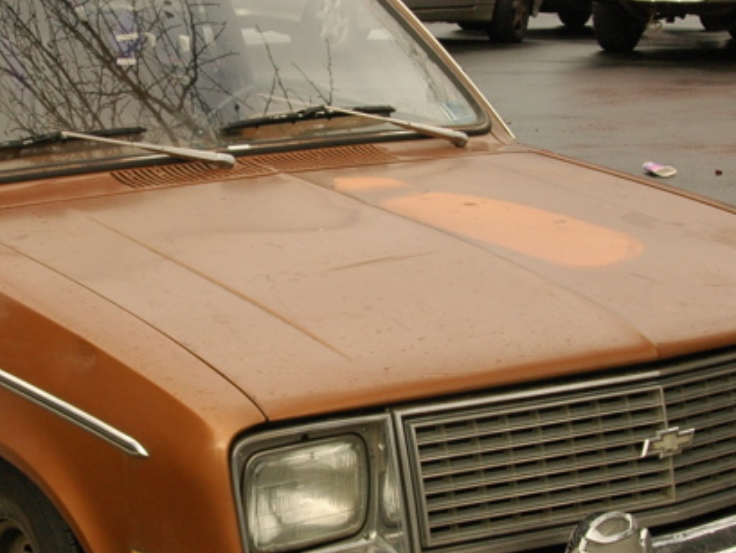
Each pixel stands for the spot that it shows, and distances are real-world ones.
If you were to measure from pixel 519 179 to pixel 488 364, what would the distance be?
1.25 m

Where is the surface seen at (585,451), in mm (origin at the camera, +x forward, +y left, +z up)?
(3166, -366, -295)

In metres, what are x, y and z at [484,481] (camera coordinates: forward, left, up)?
(3.07, -0.19, -0.34)

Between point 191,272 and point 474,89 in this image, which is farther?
point 474,89

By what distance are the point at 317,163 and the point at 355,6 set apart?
0.71 m

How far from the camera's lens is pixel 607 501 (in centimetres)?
319

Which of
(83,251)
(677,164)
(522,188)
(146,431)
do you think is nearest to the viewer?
(146,431)

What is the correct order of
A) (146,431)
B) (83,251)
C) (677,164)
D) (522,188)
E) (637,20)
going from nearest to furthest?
(146,431) < (83,251) < (522,188) < (677,164) < (637,20)

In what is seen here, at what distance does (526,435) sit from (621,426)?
0.19 meters

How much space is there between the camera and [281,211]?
3831mm

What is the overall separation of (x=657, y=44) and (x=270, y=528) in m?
17.2

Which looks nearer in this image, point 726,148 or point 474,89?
point 474,89

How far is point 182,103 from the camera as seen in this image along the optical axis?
4.23 m

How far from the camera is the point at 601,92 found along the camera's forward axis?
14532 millimetres

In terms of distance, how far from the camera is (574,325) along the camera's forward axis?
10.7ft

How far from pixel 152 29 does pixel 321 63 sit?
0.46 metres

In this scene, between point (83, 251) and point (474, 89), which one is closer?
point (83, 251)

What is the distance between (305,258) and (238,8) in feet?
3.73

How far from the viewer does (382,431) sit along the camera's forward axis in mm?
3007

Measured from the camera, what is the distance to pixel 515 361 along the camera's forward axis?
311 centimetres

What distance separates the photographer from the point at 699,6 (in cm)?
1623

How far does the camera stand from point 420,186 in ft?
13.5

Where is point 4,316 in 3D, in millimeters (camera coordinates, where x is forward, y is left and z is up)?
(3327, 659, -72)
